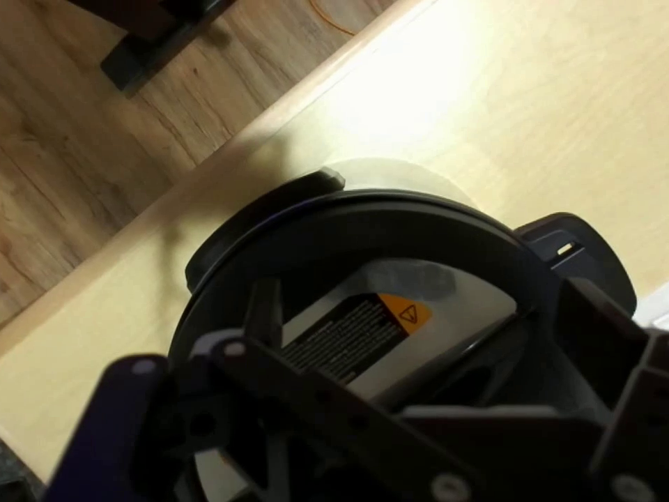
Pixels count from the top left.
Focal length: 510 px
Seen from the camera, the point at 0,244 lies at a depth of 137 centimeters.
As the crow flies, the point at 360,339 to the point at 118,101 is 124 centimeters.
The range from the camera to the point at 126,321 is 55 centimeters.
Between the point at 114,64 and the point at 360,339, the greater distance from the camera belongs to the point at 114,64.
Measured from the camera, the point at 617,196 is 50 centimeters away.
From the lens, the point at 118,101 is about 129 centimeters away.
